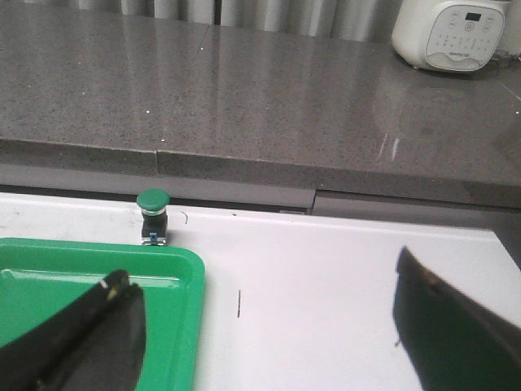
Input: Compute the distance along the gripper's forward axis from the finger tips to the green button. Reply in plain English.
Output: About 34.8 cm.
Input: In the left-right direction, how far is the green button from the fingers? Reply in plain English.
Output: I'd say 13.3 cm to the left.
